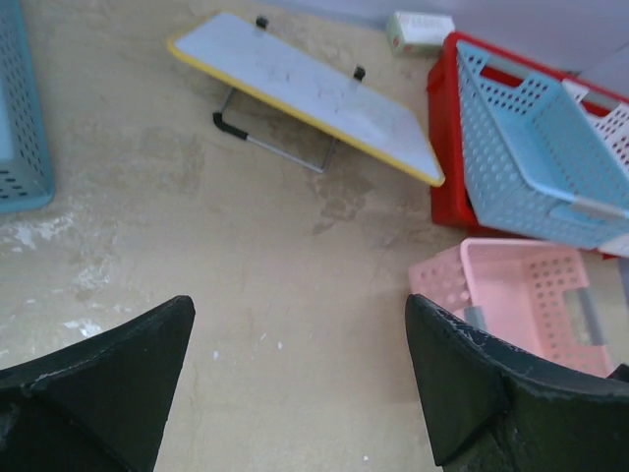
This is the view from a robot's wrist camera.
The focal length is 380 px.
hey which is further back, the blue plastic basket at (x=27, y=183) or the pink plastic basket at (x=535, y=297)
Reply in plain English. I think the pink plastic basket.
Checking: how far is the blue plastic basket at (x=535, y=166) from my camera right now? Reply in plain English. Maybe 61.5 cm.
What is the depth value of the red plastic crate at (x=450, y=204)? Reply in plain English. Estimated at 50.0 cm.
